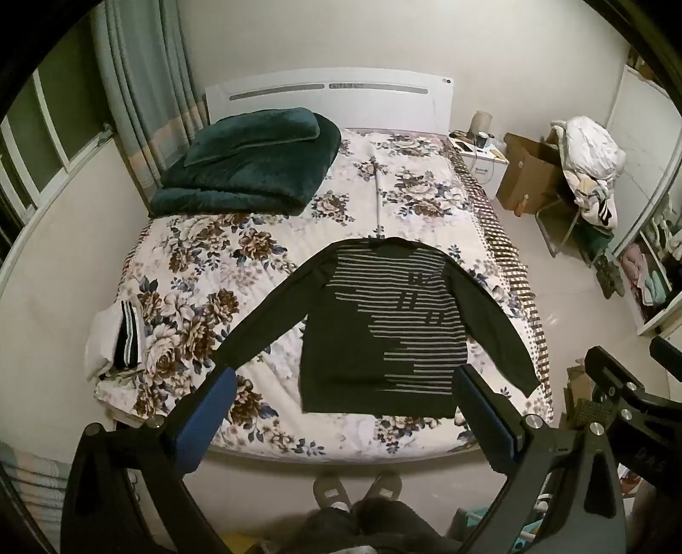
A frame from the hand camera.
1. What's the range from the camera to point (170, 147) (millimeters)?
around 1238mm
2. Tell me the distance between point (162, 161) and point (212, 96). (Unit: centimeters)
around 69.2cm
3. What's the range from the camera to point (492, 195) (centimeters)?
around 182.4cm
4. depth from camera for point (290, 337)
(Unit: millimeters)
around 748mm
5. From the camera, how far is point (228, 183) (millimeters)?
around 989mm
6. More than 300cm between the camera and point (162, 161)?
no
